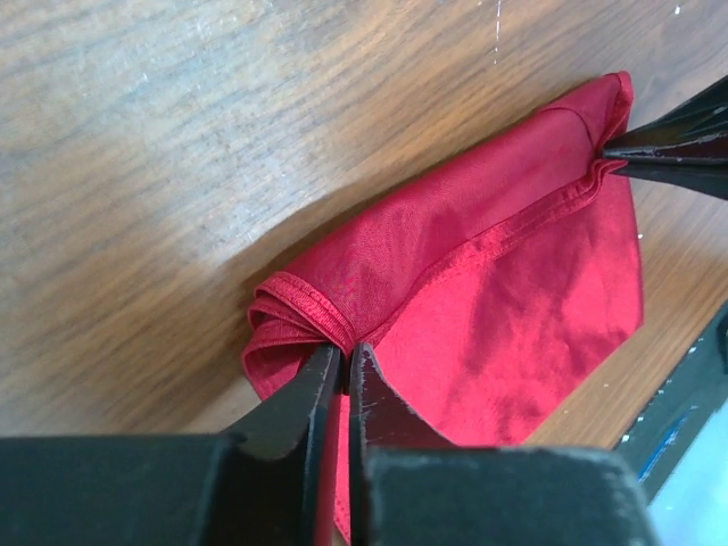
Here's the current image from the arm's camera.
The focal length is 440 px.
For this image, determine the depth of the spot at (598, 387). [m] Digits only.
0.323
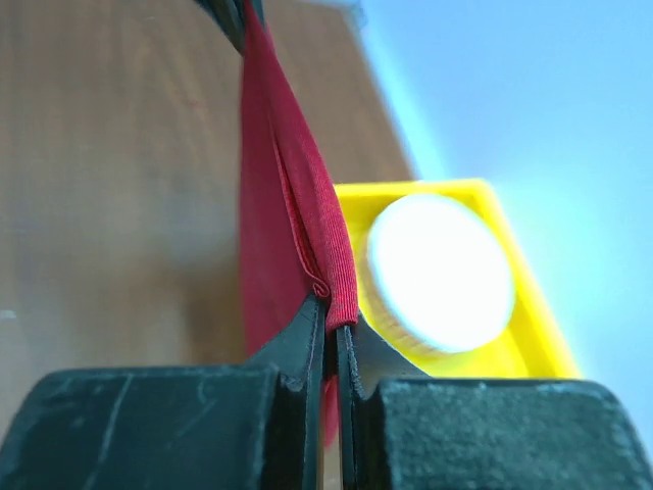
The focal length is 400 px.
For this image, determine the depth of the spot at (614, 420). [m] Digits only.
0.031
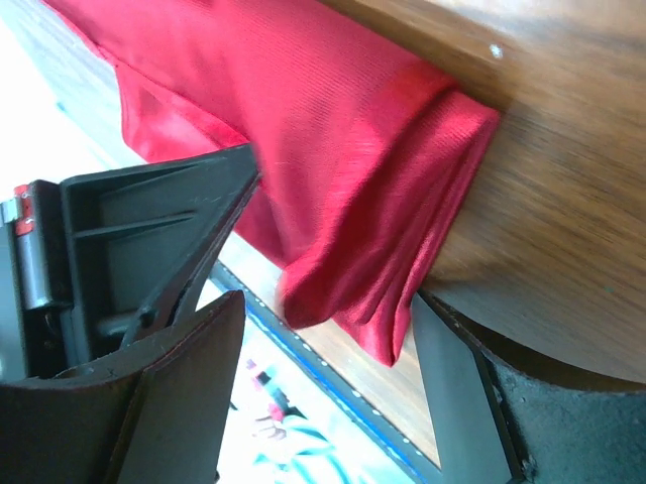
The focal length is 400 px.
For this image, determine the depth of the spot at (56, 359). [m] Digits only.
0.151
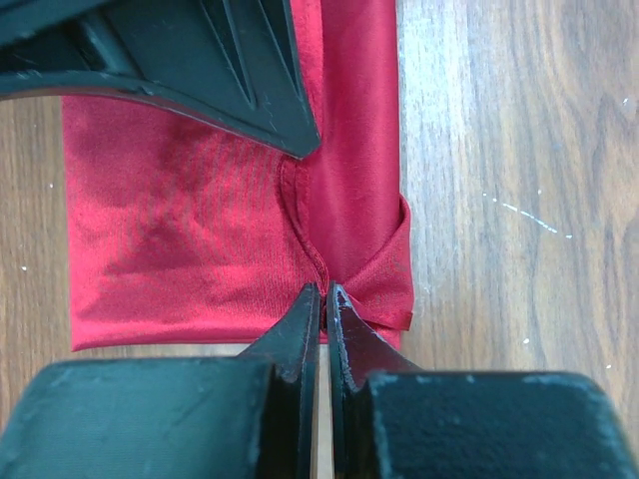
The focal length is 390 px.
For this image, determine the depth of the spot at (590, 124). [m] Digits only.
0.178
